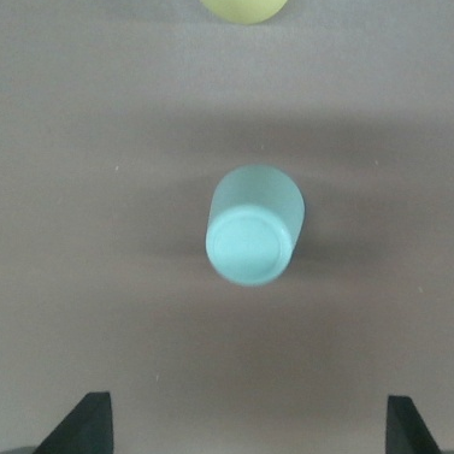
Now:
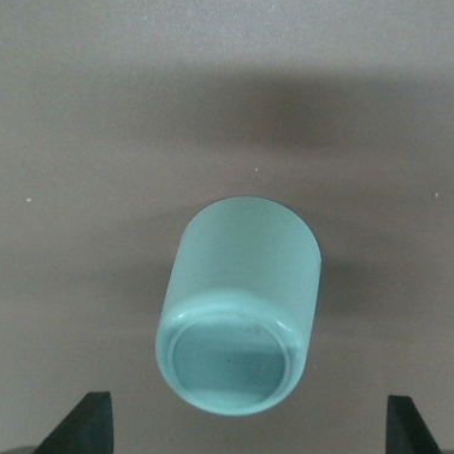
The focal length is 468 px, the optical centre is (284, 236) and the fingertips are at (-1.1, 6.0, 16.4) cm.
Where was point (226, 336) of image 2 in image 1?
[244, 229]
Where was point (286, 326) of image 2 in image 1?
[281, 227]
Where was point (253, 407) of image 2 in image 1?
[260, 279]
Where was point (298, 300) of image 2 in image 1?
[289, 217]
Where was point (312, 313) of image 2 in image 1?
[298, 229]
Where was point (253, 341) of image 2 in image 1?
[261, 233]
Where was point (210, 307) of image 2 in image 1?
[236, 214]
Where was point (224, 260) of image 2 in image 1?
[244, 193]
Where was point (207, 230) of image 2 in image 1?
[233, 179]
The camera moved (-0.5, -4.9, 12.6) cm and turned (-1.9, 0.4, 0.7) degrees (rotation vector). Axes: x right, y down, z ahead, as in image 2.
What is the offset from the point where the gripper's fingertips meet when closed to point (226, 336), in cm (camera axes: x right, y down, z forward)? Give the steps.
Match in image 1: (244, 229)
Lens distortion: small
Without the rotation = (244, 229) rotated by (1.9, -0.4, -0.7) degrees = (240, 214)
Shift in y = 214 - 336 = -122 px
Pixels from centre = 214 - 236 = -22 px
Depth = (focal length × move down - pixels from centre × move ahead) / shift = (468 × (-4.9) - (-22) × 12.6) / (-122) = (-2293.2 - (-277.2)) / (-122) = -2016 / (-122) = 16.5 cm
Right of the camera = (x - centre x) × depth / focal length = (226 - 284) × 16.5 / 468 = -2.0 cm
Down from the camera = (y - centre y) × depth / focal length = (336 - 236) × 16.5 / 468 = 3.5 cm
Offset = (right, down, depth) - fingertips = (-2.0, 3.5, 16.5) - (-1.1, 6.0, 16.4) = (-0.9, -2.5, 0.1) cm
If I closed now, would that point be between the fingertips? no
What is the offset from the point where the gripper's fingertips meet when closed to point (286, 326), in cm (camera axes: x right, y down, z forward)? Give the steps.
Match in image 1: (281, 227)
Lens distortion: small
Without the rotation = (281, 227) rotated by (1.9, -0.4, -0.7) degrees = (278, 212)
Shift in y = 212 - 326 = -114 px
Pixels from centre = 212 - 236 = -24 px
Depth = (focal length × move down - pixels from centre × move ahead) / shift = (468 × (-4.9) - (-24) × 12.6) / (-114) = (-2293.2 - (-302.4)) / (-114) = -1990.8 / (-114) = 17.5 cm
Right of the camera = (x - centre x) × depth / focal length = (286 - 284) × 17.5 / 468 = 0.1 cm
Down from the camera = (y - centre y) × depth / focal length = (326 - 236) × 17.5 / 468 = 3.4 cm
Offset = (right, down, depth) - fingertips = (0.1, 3.4, 17.5) - (-1.1, 6.0, 16.4) = (1.2, -2.6, 1.1) cm
If I closed now, would that point be between the fingertips? no
